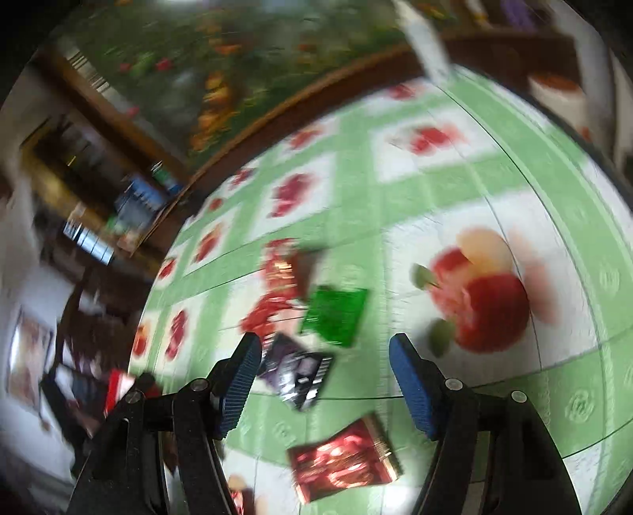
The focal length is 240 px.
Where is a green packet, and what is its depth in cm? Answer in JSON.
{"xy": [335, 311], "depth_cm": 18.0}
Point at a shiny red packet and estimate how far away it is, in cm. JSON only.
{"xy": [357, 456], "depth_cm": 11.1}
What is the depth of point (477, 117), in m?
0.20
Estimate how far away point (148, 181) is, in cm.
125.1
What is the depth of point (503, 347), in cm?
10.7
